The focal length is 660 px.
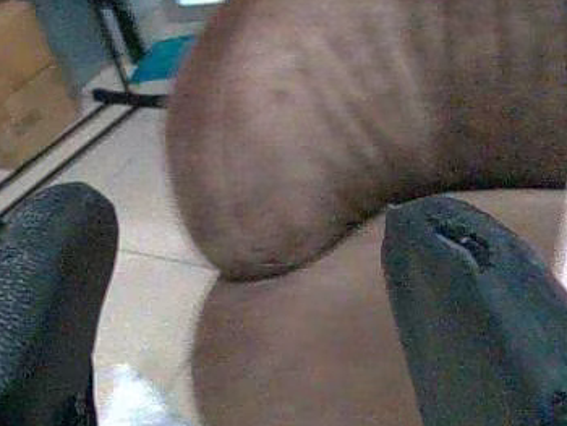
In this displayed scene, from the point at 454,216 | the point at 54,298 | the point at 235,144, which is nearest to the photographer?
the point at 54,298

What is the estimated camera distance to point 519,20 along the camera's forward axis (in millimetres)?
753

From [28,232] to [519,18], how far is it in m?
0.765

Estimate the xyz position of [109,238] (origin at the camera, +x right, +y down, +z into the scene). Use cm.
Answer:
(-2.6, 0.4, 9.8)

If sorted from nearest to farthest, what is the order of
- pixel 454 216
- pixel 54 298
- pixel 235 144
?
1. pixel 54 298
2. pixel 454 216
3. pixel 235 144

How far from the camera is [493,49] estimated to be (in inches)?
30.31

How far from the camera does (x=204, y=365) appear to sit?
0.738m

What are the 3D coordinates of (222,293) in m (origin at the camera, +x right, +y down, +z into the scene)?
(-0.075, 0.100, 0.819)

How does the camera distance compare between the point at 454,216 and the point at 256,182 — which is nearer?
the point at 454,216

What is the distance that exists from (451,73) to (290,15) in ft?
0.652

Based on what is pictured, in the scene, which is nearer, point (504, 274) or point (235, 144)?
point (504, 274)

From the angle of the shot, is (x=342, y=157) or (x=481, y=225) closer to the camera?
(x=481, y=225)

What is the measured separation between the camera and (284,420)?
637 mm

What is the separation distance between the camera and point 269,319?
2.451 feet

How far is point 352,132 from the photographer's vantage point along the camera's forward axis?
31.53 inches

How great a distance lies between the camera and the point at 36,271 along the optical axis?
0.071 m

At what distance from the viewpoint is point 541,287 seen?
0.075 m

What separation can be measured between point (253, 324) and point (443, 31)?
39.8cm

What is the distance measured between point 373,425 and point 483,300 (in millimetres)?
557

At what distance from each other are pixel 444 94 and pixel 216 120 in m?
0.277

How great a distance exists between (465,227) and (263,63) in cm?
67.6

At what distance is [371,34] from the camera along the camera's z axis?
781mm

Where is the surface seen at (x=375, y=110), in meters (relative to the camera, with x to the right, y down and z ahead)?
(0.108, -0.122, 0.803)
